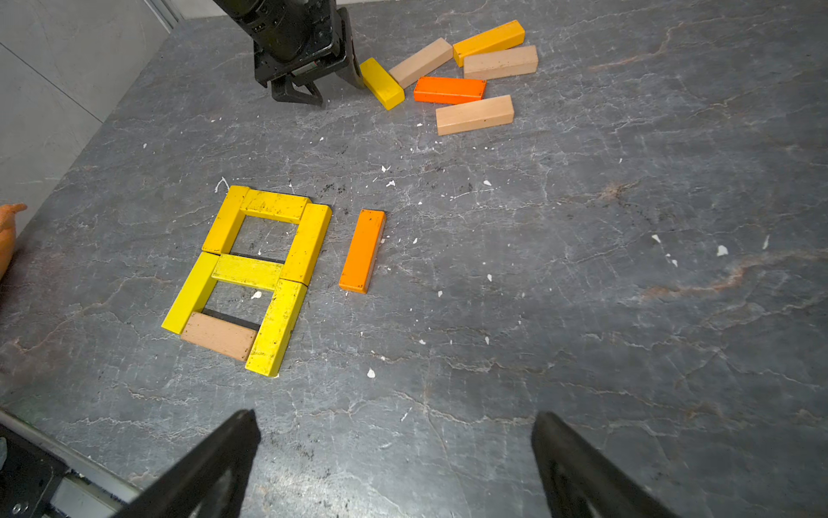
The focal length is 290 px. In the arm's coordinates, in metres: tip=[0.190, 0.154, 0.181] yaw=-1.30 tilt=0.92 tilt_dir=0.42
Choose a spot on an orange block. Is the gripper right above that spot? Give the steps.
Orange block: pixel (355, 279)
Where the gripper would land: (440, 414)
Gap right in the picture ≈ -0.079 m
Gap up in the picture ≈ 0.115 m
Picture right, in the arm's axes = (cos(yaw), sin(yaw)) = (cos(-1.30), sin(-1.30)) = (0.267, -0.964)
Picture up, in the arm's axes = (-sin(yaw), cos(yaw)) = (0.964, 0.267)
Move = gap right × picture right + gap up × picture up = -0.079 × (0.267, -0.964) + 0.115 × (0.964, 0.267) = (0.090, 0.107) m
Goal = tip + move = (0.190, 0.154) + (0.090, 0.107) = (0.280, 0.261) m
Length of the move = √(0.090² + 0.107²) = 0.140 m
Lined up (within 0.02 m)? 0.140 ≥ 0.02, so no
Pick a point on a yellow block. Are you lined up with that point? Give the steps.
Yellow block: pixel (265, 357)
Where the gripper would land: (440, 414)
Gap right in the picture ≈ -0.166 m
Gap up in the picture ≈ 0.046 m
Picture right, in the arm's axes = (cos(yaw), sin(yaw)) = (cos(-1.30), sin(-1.30)) = (0.267, -0.964)
Picture up, in the arm's axes = (-sin(yaw), cos(yaw)) = (0.964, 0.267)
Move = gap right × picture right + gap up × picture up = -0.166 × (0.267, -0.964) + 0.046 × (0.964, 0.267) = (0.000, 0.172) m
Goal = tip + move = (0.190, 0.154) + (0.000, 0.172) = (0.190, 0.326) m
Length of the move = √(0.000² + 0.172²) = 0.172 m
Lined up (within 0.02 m)? 0.172 ≥ 0.02, so no
